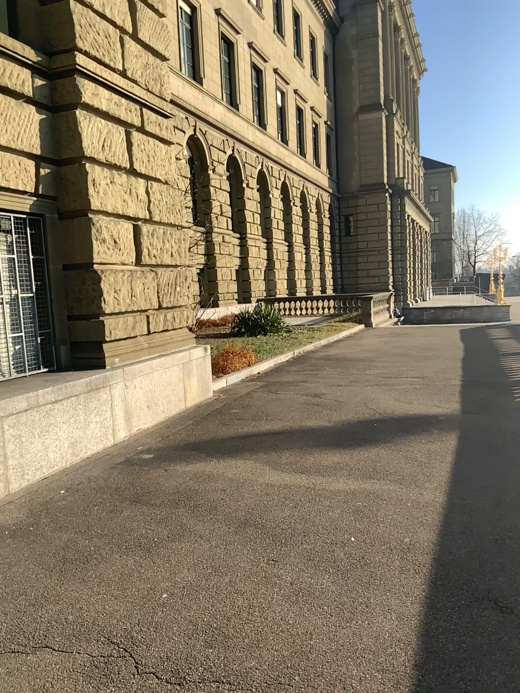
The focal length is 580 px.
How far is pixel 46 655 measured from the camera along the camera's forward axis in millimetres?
2404

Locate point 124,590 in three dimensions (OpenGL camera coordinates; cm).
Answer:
(-67, -125, -288)

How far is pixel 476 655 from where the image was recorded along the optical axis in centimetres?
237

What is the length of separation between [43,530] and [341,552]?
1822 mm

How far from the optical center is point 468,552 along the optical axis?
3.24 metres

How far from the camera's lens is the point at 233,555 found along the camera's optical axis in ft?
10.6

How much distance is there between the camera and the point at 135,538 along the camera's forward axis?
343 cm

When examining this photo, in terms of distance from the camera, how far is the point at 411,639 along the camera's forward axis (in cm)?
247

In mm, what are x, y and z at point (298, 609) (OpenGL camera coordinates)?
(183, -1268, -2701)

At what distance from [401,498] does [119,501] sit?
6.42ft

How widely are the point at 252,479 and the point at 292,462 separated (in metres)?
0.47

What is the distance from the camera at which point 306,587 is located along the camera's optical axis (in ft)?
9.47

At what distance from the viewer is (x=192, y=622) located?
260 centimetres

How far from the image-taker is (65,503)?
156 inches

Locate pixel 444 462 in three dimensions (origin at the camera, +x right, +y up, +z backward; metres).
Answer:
(1.50, -1.00, -4.66)
